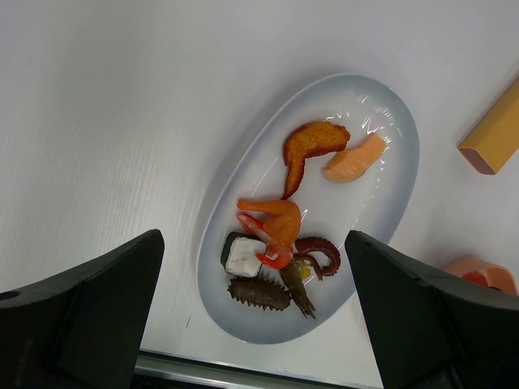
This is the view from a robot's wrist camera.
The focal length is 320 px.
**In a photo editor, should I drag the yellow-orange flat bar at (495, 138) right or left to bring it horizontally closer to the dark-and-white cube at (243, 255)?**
Left.

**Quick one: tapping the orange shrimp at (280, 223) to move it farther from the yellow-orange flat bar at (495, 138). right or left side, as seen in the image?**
Right.

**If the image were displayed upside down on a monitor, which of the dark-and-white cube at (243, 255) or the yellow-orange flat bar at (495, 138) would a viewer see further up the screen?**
The dark-and-white cube.

